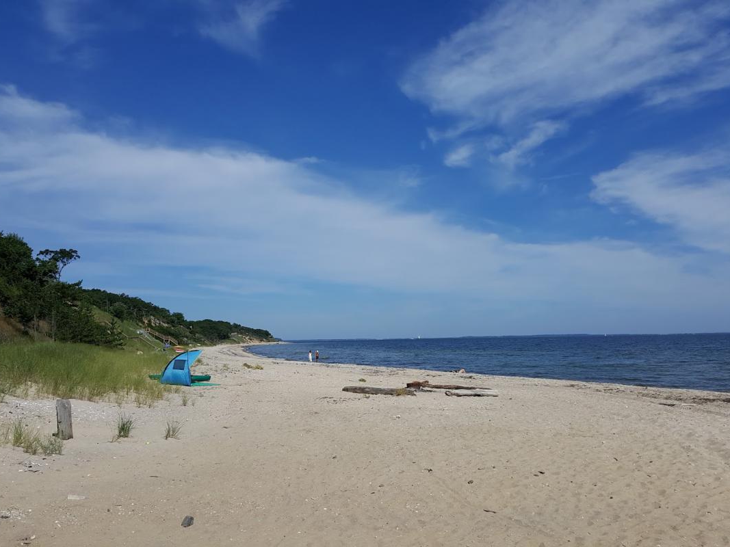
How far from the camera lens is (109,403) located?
12.6 m

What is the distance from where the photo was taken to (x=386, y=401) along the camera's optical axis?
16.2m

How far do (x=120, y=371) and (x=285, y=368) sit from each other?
1999cm

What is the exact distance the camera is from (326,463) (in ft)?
27.2

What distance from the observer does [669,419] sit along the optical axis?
13.3m

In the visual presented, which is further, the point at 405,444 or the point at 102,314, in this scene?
the point at 102,314

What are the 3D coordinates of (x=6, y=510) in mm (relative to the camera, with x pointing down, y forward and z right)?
(2592, 5482, -3918)

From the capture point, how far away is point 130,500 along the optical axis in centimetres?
625

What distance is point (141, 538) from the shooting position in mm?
5160

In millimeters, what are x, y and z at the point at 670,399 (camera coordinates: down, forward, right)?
(4665, 19371, 11253)

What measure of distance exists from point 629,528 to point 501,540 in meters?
1.63

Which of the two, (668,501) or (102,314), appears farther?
(102,314)

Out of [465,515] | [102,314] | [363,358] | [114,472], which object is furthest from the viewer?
[363,358]

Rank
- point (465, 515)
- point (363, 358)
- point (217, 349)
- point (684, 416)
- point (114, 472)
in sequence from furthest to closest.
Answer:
point (217, 349)
point (363, 358)
point (684, 416)
point (114, 472)
point (465, 515)

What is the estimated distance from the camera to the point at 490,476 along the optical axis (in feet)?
25.2

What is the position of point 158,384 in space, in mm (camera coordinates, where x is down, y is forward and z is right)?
(3639, 16569, -6760)

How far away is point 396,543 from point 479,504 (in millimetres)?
1653

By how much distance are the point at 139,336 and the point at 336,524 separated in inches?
2003

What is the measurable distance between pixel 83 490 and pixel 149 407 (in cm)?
709

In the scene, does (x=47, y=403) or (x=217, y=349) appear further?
(x=217, y=349)

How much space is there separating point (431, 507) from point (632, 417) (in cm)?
942

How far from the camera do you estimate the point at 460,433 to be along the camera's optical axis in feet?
35.5

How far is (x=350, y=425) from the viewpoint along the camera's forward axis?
455 inches
